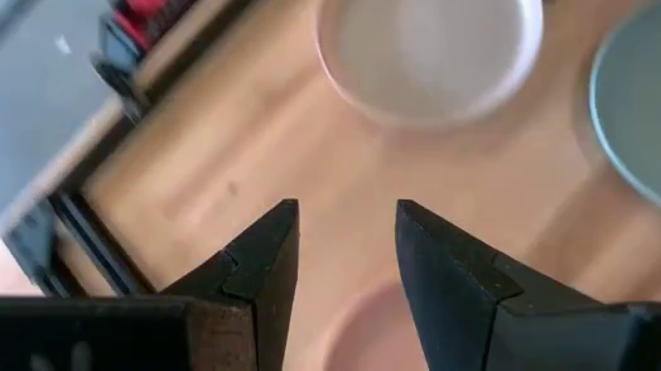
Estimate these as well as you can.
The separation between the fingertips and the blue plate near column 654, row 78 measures 34 centimeters.
